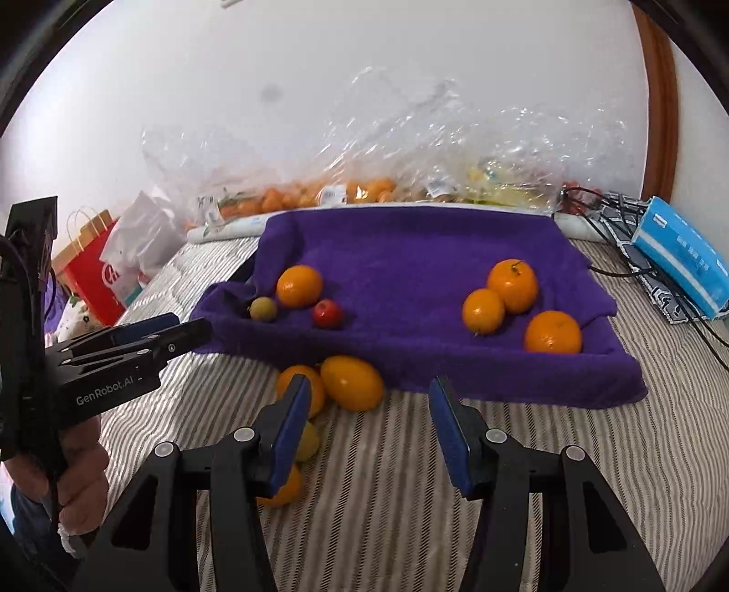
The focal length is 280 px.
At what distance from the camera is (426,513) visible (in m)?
0.12

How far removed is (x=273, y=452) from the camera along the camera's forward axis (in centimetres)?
7.1

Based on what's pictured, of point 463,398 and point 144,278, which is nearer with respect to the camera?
point 463,398

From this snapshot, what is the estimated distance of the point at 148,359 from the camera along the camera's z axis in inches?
3.97

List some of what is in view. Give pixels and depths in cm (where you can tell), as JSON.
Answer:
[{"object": "blue tissue pack", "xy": [684, 260]}, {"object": "small red fruit", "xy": [327, 313], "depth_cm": 21.7}, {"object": "greenish-brown fruit", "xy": [263, 308], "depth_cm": 23.3}, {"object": "purple towel-lined tray", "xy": [410, 246], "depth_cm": 30.3}]

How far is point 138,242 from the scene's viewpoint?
43.8 centimetres

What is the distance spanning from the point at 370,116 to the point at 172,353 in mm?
422

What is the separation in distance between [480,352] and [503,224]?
197 mm

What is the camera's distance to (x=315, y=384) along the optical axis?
0.551ft

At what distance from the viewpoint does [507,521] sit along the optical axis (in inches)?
1.72

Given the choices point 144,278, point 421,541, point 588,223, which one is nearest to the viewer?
point 421,541

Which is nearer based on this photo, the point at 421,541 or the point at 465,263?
the point at 421,541

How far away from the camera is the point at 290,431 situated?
84 millimetres

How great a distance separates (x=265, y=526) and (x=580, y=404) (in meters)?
0.21

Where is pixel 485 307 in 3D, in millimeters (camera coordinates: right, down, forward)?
(81, -2, 187)

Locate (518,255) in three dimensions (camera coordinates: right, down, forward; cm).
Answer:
(15.5, -5.8, 26.4)

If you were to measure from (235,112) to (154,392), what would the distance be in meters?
0.50

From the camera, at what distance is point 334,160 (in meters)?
0.41
